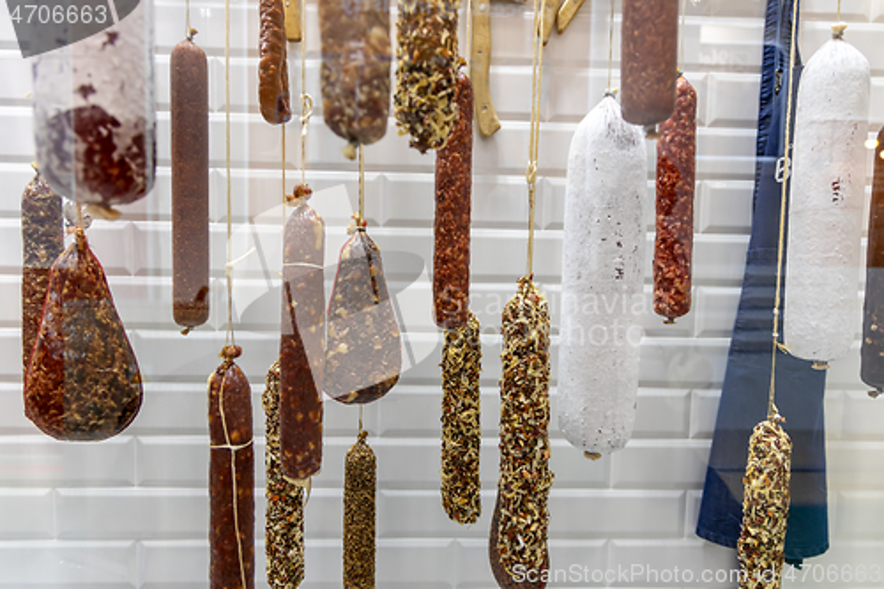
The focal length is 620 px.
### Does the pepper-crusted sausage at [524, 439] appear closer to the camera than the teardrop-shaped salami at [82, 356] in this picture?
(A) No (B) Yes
A

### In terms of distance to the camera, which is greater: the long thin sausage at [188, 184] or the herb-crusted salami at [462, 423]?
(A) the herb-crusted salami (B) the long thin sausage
A

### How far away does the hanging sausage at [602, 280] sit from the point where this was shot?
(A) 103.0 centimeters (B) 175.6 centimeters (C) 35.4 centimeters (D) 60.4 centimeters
D

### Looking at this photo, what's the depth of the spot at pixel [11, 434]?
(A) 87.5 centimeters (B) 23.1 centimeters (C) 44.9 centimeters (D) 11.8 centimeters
A

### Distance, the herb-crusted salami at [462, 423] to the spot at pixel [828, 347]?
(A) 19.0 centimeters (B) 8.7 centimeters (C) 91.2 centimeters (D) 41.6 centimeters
D

